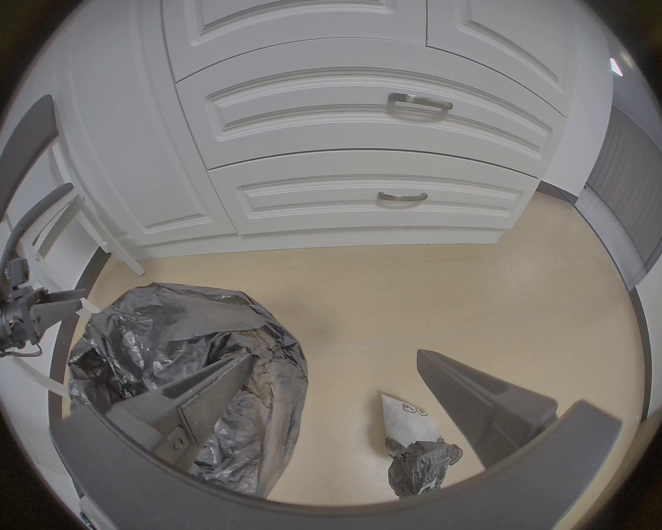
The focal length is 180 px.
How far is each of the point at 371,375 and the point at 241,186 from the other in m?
0.45

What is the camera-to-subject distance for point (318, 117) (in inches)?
9.24

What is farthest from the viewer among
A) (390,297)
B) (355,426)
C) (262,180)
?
(390,297)

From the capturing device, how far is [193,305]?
113 mm

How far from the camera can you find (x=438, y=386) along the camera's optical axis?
0.07 meters

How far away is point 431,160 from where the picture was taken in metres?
0.28

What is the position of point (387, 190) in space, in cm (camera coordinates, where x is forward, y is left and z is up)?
(34.1, -11.5, 15.4)

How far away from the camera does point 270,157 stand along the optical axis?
0.940 ft

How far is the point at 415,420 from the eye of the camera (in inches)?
7.96

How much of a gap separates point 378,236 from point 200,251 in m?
0.55

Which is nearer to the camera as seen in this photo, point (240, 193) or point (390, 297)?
point (240, 193)

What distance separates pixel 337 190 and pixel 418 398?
1.399 feet

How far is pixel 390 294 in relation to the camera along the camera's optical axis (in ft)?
1.30

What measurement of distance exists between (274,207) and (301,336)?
11.20 inches

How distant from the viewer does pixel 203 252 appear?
50.3cm

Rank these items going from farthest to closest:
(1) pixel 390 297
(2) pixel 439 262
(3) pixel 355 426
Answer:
(2) pixel 439 262 > (1) pixel 390 297 > (3) pixel 355 426

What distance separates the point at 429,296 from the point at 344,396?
0.941ft

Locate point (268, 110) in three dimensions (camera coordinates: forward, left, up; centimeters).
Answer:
(21.9, 10.0, 24.6)

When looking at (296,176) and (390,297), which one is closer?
(296,176)

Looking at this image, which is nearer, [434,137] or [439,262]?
[434,137]

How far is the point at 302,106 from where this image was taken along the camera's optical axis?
8.56 inches

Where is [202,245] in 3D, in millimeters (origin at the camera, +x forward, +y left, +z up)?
(473, 393, 63)

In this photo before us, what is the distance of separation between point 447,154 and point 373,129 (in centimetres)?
15.2
